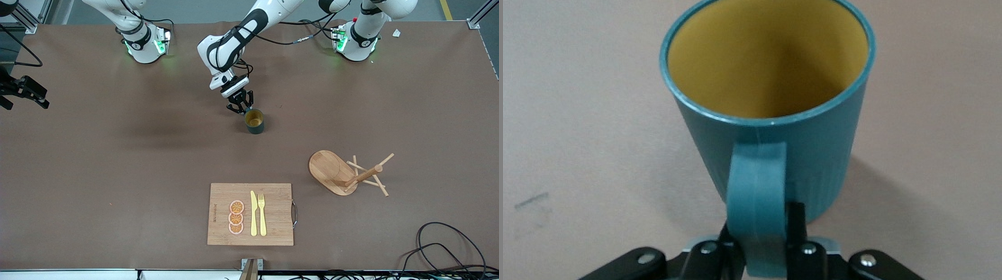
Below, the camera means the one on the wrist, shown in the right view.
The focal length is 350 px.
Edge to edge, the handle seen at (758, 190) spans 2 cm.
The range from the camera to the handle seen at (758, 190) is 11 cm.
